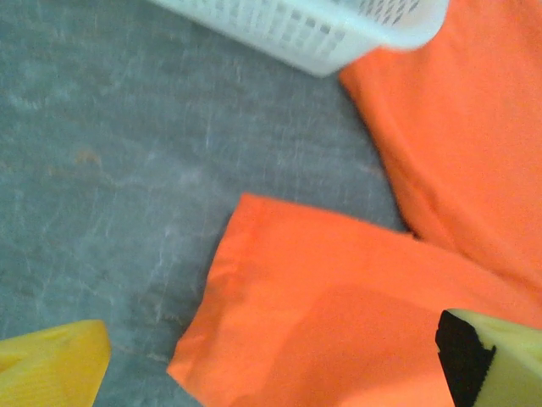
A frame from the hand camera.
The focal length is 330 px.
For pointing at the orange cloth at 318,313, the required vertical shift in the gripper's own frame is down.
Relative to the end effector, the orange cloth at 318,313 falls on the right.
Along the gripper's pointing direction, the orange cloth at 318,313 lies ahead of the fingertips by 102 mm.
